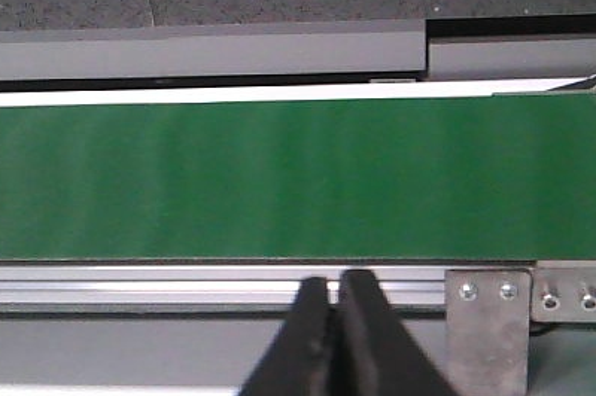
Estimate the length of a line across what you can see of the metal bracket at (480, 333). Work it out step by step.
Actual size ≈ 3.2 cm
Edge pixels: (447, 333), (528, 333)
Size in pixels = 528 − 447 = 81 px
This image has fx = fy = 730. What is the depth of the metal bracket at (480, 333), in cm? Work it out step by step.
Depth = focal length × actual size ÷ size in pixels = 730 × 3.2 ÷ 81 = 28.8 cm
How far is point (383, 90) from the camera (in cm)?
60.3
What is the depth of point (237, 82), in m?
0.631
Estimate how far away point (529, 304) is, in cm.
29.5
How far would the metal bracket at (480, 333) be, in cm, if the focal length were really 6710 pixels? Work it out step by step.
Depth = focal length × actual size ÷ size in pixels = 6710 × 3.2 ÷ 81 = 265.1 cm
